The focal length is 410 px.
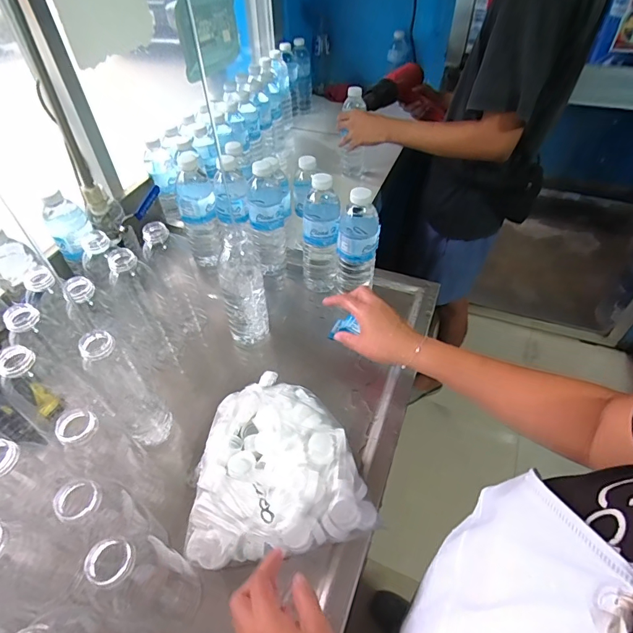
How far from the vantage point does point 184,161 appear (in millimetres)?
658

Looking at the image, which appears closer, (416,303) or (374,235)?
(374,235)

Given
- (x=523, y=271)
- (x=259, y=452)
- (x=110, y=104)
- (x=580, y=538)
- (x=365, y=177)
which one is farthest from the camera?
(x=523, y=271)

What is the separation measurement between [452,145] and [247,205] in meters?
0.433

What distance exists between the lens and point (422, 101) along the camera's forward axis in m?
1.100

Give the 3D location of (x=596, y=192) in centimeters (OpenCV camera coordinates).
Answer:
(145.5, -64.5, 213.3)

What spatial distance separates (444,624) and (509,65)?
971 millimetres

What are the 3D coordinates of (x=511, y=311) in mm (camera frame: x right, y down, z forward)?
(851, -20, 1789)

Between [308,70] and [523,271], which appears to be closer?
[308,70]

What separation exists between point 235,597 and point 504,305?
1719 mm

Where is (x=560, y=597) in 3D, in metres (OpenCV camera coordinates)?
(0.130, 0.149, 0.217)

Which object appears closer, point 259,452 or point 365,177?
point 259,452

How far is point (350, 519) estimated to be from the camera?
464 millimetres

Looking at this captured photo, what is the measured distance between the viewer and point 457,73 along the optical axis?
3.849 feet

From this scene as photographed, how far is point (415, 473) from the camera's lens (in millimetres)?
1469

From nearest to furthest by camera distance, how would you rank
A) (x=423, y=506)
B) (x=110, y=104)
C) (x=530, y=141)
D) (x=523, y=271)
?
1. (x=110, y=104)
2. (x=530, y=141)
3. (x=423, y=506)
4. (x=523, y=271)

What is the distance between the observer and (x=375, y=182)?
1.076 m

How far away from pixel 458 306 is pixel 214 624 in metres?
0.980

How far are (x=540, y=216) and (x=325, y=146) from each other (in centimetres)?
162.6

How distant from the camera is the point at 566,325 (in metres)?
1.721

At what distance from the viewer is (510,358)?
1.851 m

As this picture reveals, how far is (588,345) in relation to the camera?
1.728 meters

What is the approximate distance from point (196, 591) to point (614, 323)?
1.820 metres
